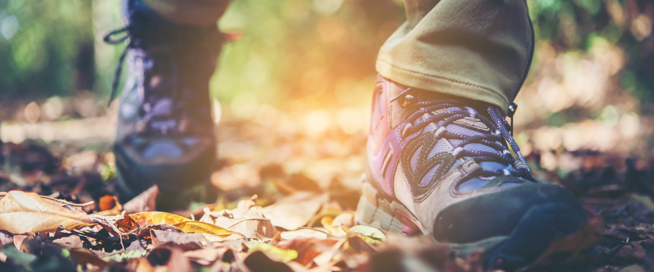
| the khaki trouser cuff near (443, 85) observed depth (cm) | 48 |
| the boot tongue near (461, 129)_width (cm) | 8 |
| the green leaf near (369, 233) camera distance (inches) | 18 |
